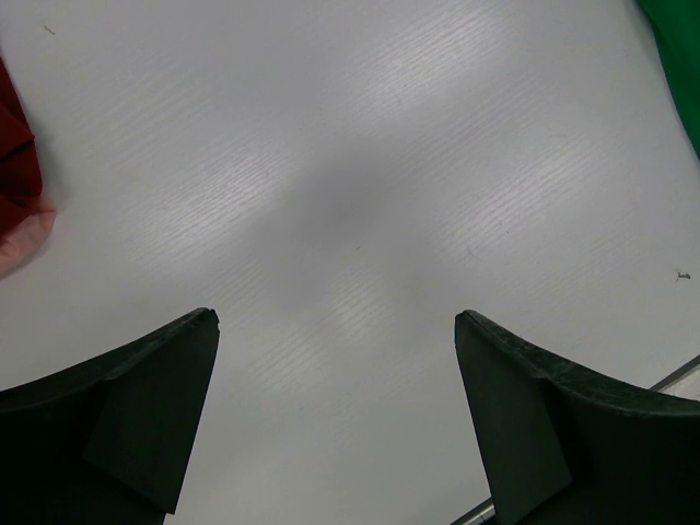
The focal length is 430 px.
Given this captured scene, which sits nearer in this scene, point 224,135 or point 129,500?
point 129,500

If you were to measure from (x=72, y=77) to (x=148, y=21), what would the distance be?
5.7 centimetres

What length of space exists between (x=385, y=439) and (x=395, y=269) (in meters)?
0.133

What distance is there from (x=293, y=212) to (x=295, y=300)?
0.061m

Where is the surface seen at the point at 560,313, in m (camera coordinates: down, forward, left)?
(0.035, 0.330, -0.161)

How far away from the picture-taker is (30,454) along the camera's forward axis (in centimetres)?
6.4

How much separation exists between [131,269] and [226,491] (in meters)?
0.180

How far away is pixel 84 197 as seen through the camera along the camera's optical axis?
27.2 cm

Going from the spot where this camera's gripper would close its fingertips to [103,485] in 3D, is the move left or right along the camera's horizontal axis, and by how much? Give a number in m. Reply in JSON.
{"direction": "left", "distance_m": 0.043}

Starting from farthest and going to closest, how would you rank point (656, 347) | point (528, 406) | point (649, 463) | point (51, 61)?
point (656, 347), point (51, 61), point (528, 406), point (649, 463)

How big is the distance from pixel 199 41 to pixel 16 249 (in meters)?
0.168

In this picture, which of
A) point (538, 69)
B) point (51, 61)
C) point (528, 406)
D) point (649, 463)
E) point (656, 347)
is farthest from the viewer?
point (656, 347)

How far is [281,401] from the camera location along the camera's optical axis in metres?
0.314

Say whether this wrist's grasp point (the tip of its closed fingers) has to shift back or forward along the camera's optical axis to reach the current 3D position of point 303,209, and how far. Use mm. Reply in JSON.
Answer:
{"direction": "forward", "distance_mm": 141}

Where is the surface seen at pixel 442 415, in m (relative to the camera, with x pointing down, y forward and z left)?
(0.114, 0.333, -0.070)

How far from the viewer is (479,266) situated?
0.314 meters

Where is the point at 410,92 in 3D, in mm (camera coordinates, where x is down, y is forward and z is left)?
(-118, 286, -39)

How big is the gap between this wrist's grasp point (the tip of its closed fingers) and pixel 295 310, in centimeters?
15.8

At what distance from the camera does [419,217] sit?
0.990 ft

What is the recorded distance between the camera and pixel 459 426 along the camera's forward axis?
0.337m

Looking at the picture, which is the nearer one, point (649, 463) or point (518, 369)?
point (649, 463)

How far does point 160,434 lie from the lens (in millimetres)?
106

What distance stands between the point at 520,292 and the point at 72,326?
1.041 feet

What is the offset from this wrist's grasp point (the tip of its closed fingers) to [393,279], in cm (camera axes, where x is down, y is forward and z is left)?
(-0.9, 15.8, -3.5)

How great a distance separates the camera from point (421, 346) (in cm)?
32.0

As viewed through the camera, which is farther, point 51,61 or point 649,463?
point 51,61

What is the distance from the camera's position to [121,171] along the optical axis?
27.2cm
